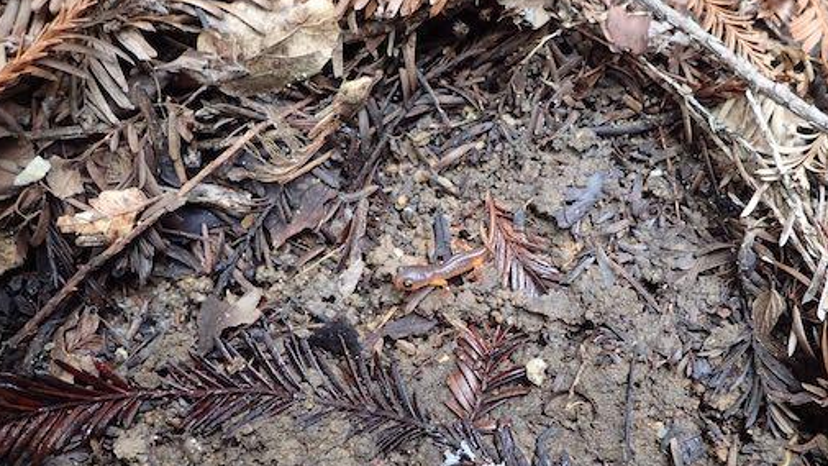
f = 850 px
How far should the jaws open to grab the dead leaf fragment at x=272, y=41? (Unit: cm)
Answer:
2.0
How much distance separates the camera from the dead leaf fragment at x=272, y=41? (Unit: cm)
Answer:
21.4
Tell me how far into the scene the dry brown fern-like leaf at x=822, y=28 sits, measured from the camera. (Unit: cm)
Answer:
22.7
